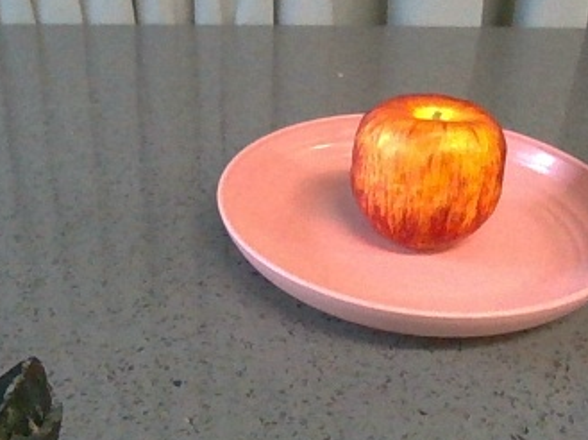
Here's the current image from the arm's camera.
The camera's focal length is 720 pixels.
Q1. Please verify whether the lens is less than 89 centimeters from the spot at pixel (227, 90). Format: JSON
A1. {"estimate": true}

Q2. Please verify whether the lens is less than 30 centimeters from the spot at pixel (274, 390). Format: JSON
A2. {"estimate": true}

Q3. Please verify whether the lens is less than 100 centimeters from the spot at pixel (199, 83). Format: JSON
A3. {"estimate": true}

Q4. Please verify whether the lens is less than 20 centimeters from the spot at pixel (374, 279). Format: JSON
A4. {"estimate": false}

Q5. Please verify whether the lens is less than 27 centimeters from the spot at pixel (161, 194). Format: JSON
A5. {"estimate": false}

